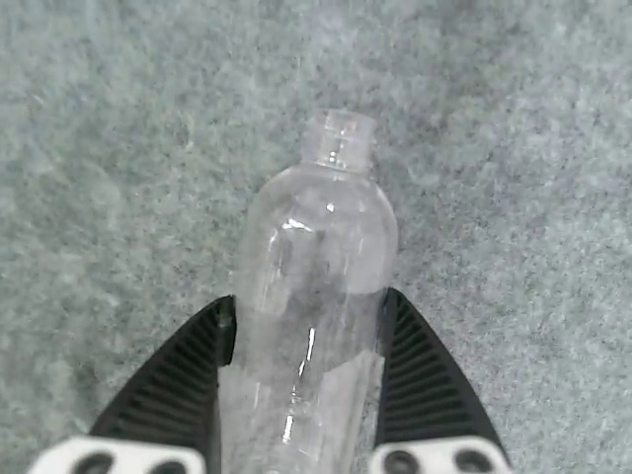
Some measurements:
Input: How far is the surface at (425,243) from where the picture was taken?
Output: 15.6 centimeters
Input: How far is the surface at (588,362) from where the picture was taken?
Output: 18.6 centimeters
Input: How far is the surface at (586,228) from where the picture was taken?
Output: 17.3 centimeters
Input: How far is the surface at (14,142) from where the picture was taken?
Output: 12.0 centimeters
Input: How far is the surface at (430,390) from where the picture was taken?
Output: 9.4 centimeters
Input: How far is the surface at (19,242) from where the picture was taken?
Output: 12.4 centimeters
